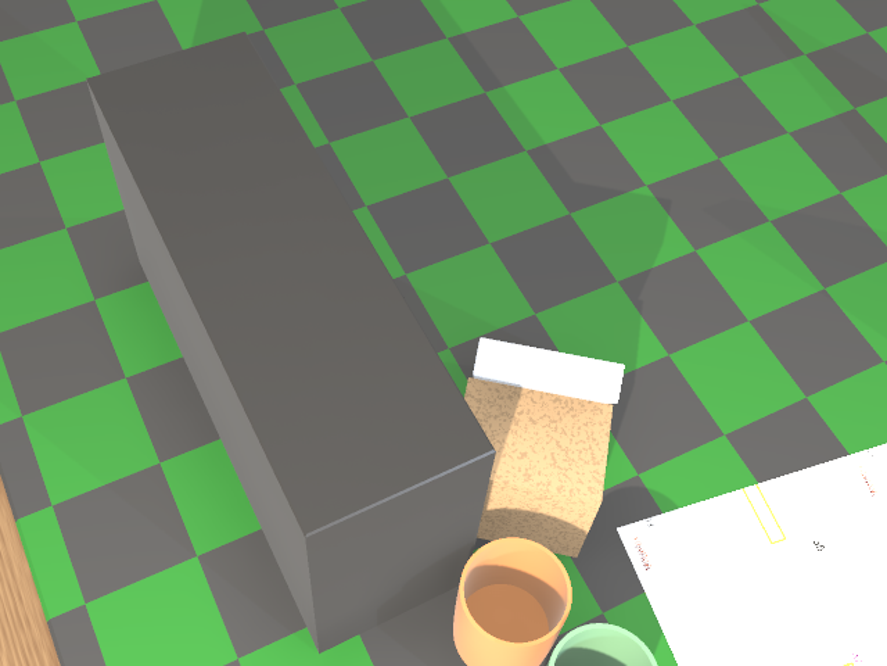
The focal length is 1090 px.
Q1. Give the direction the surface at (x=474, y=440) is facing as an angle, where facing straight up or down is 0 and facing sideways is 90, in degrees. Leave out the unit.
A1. 0

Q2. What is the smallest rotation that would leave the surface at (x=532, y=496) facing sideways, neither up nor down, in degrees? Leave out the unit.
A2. 1

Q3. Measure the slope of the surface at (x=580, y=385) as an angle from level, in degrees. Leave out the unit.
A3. 29

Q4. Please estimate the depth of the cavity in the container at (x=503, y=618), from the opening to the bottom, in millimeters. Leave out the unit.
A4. 49

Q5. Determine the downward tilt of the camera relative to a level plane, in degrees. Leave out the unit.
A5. 57

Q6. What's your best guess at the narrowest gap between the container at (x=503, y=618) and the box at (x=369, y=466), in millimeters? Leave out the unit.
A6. 4

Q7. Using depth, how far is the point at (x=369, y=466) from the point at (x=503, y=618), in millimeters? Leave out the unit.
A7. 145

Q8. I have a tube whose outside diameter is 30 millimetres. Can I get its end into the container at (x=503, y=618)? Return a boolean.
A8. true

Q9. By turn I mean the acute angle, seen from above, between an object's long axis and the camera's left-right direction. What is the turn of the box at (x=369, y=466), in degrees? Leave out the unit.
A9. 62

